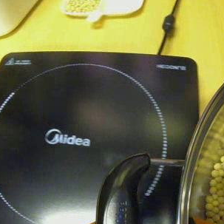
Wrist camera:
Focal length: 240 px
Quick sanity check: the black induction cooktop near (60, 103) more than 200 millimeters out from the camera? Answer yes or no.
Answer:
yes
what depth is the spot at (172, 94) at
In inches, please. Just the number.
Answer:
9.6
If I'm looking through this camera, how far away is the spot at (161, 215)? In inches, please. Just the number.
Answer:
6.4
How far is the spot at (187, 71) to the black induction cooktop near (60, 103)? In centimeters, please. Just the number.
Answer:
14.8
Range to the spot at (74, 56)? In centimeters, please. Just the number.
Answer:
28.9
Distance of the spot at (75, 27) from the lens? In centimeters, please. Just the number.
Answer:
38.5
